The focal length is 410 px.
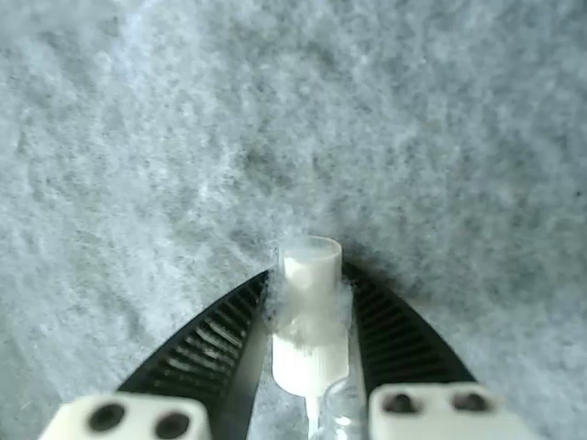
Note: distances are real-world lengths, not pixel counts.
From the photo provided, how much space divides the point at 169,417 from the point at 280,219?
0.067m

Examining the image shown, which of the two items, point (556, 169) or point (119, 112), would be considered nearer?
point (556, 169)

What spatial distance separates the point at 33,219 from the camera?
17.3 cm

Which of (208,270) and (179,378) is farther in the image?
(208,270)

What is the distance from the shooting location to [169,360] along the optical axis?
0.087 meters

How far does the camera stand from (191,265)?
0.482ft

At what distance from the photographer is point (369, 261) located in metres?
0.120

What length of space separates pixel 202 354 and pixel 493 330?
0.254 feet

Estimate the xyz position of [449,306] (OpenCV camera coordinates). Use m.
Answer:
(0.043, 0.024, 0.115)

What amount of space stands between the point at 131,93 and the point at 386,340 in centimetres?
10.6

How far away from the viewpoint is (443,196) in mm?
106

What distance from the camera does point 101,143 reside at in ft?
0.472

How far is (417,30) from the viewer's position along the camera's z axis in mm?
95

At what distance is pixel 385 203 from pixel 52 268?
0.481 feet

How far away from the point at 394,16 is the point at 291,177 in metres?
0.049

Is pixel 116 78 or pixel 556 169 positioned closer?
pixel 556 169

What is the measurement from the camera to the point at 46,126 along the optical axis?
152 millimetres

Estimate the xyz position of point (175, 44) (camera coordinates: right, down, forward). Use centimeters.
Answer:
(-3.4, -5.1, 12.0)

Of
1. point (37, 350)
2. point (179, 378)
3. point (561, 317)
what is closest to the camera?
point (179, 378)

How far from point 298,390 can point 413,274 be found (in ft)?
0.155

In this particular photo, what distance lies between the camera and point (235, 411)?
0.087 m

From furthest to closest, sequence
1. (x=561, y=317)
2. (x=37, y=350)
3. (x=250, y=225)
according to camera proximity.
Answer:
(x=37, y=350)
(x=250, y=225)
(x=561, y=317)

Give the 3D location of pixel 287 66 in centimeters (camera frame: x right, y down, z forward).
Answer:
(-0.2, -4.0, 11.0)
